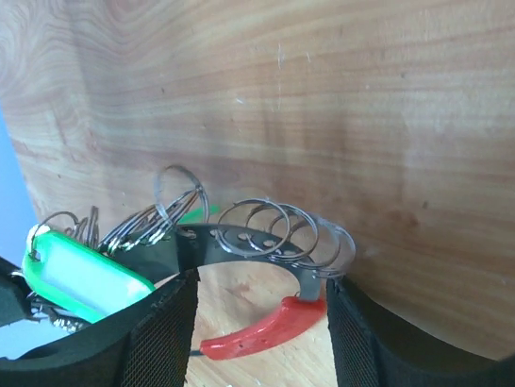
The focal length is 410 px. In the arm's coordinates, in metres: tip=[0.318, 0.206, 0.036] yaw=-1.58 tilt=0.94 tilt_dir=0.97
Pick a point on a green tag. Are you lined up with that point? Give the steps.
Green tag: at (74, 277)
Where the gripper would land if lowered straight down: (303, 259)
Error right in the picture ≈ -0.023 m
Error up in the picture ≈ 0.012 m, ignoring height (the point only appears below the landing spot because of the viewpoint)
Picture right, in the arm's axes = (cos(yaw), sin(yaw)) = (cos(-1.58), sin(-1.58)) = (-0.009, -1.000)
Picture up, in the arm's axes = (-sin(yaw), cos(yaw)) = (1.000, -0.009)
Move = error right * picture right + error up * picture up = -0.023 * (-0.009, -1.000) + 0.012 * (1.000, -0.009) = (0.012, 0.023) m
Target = tip + move = (0.318, 0.206) + (0.012, 0.023) = (0.330, 0.229) m
Length of the move = sqrt(0.012^2 + 0.023^2) = 0.026 m
Lined up (within 0.02 m)? 0.026 >= 0.02, so no
